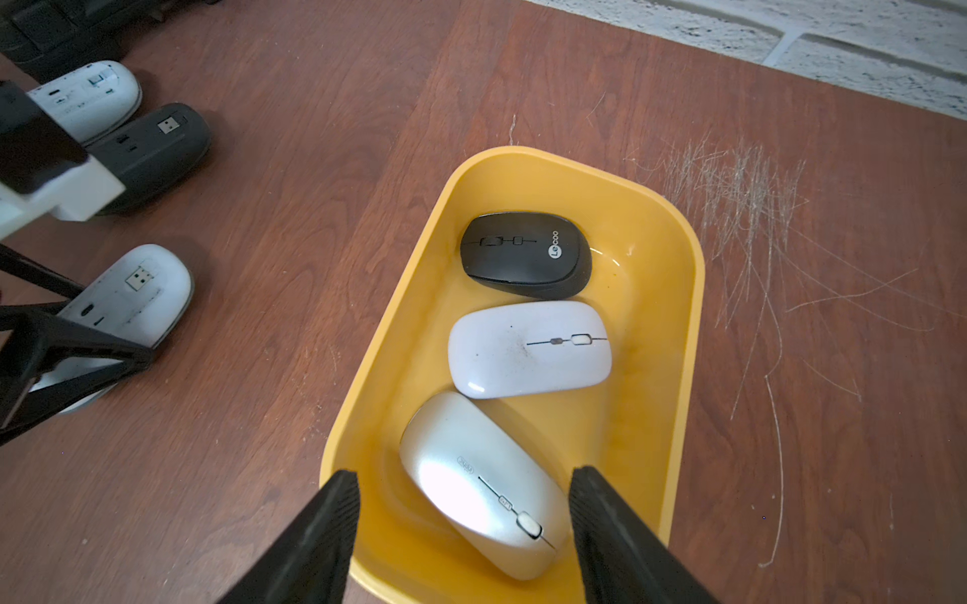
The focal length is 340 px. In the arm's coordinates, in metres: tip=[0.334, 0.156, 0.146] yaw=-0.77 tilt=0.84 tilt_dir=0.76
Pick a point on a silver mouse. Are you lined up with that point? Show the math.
Silver mouse: at (482, 481)
Spot straight below the gripper: (460, 463)
Error right in the image ≈ 0.013 m
Error up in the image ≈ -0.009 m
Image right, in the arm's axes = (cos(yaw), sin(yaw)) = (cos(-0.77), sin(-0.77)) = (0.718, -0.696)
Image up, in the arm's axes = (-sin(yaw), cos(yaw)) = (0.696, 0.718)
Move = error right · image right + error up · image up = 0.013 · (0.718, -0.696) + (-0.009) · (0.696, 0.718) = (0.003, -0.016) m
New position = tip + move = (0.334, 0.156) + (0.003, -0.016) = (0.337, 0.140) m
Length of the move = √(0.003² + (-0.016)²) = 0.016 m
Lined up (within 0.02 m)? 0.016 < 0.02, so yes
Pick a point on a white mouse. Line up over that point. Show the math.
White mouse: at (528, 347)
Spot straight below the gripper: (460, 463)
Error right in the image ≈ 0.044 m
Error up in the image ≈ 0.065 m
Image right, in the arm's axes = (cos(yaw), sin(yaw)) = (cos(-0.77), sin(-0.77)) = (0.718, -0.696)
Image up, in the arm's axes = (-sin(yaw), cos(yaw)) = (0.696, 0.718)
Move = error right · image right + error up · image up = 0.044 · (0.718, -0.696) + 0.065 · (0.696, 0.718) = (0.077, 0.016) m
New position = tip + move = (0.334, 0.156) + (0.077, 0.016) = (0.411, 0.172) m
Length of the move = √(0.077² + 0.016²) = 0.079 m
Lined up to begin with (within 0.02 m)? 0.079 ≥ 0.02, so no
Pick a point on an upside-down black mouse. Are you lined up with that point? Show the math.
Upside-down black mouse: at (151, 151)
Spot straight below the gripper: (460, 463)
Error right in the image ≈ -0.246 m
Error up in the image ≈ 0.207 m
Image right, in the arm's axes = (cos(yaw), sin(yaw)) = (cos(-0.77), sin(-0.77)) = (0.718, -0.696)
Image up, in the arm's axes = (-sin(yaw), cos(yaw)) = (0.696, 0.718)
Move = error right · image right + error up · image up = -0.246 · (0.718, -0.696) + 0.207 · (0.696, 0.718) = (-0.033, 0.320) m
New position = tip + move = (0.334, 0.156) + (-0.033, 0.320) = (0.301, 0.476) m
Length of the move = √((-0.033)² + 0.320²) = 0.322 m
Lined up (within 0.02 m)? 0.322 ≥ 0.02, so no
